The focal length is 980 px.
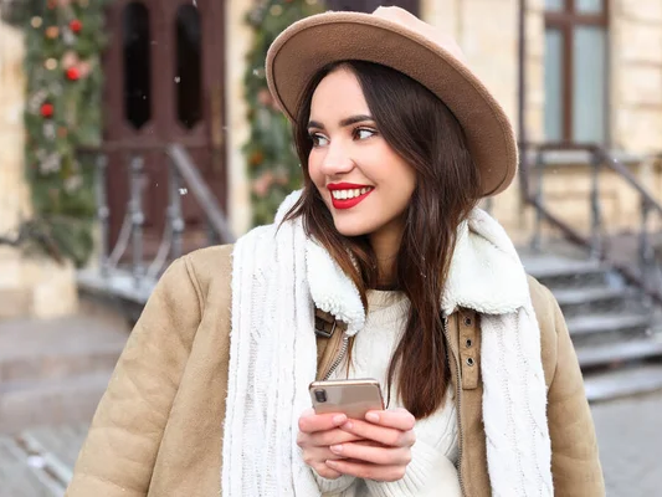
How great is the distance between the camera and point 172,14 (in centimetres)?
766

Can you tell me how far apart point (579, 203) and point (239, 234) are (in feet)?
11.6

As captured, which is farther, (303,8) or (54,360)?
(303,8)

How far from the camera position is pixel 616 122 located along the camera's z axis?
997 centimetres

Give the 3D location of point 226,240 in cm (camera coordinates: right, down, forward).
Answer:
(-62, -5, 580)

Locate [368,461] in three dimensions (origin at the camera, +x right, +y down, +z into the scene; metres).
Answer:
(0.06, 0.35, 1.64)

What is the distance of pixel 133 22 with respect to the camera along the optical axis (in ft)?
24.7

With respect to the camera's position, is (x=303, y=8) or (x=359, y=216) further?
(x=303, y=8)

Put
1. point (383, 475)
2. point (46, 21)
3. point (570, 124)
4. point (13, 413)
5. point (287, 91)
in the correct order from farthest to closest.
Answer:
point (570, 124)
point (46, 21)
point (13, 413)
point (287, 91)
point (383, 475)

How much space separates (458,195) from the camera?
6.21 ft

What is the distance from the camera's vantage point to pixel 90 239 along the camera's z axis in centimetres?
703

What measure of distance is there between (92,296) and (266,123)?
6.29 feet

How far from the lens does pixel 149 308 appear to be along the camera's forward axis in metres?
1.81

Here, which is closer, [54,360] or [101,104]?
[54,360]

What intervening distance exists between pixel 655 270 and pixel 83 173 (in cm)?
510

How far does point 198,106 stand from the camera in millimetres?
7877

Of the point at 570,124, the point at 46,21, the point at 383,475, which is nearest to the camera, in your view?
the point at 383,475

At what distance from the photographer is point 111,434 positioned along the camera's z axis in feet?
5.73

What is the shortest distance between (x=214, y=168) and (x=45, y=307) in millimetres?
1799

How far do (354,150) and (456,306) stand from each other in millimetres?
352

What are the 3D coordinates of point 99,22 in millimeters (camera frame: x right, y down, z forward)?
(-1652, -1612, 7024)

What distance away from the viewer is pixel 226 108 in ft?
25.8

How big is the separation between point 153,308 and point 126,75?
19.6ft
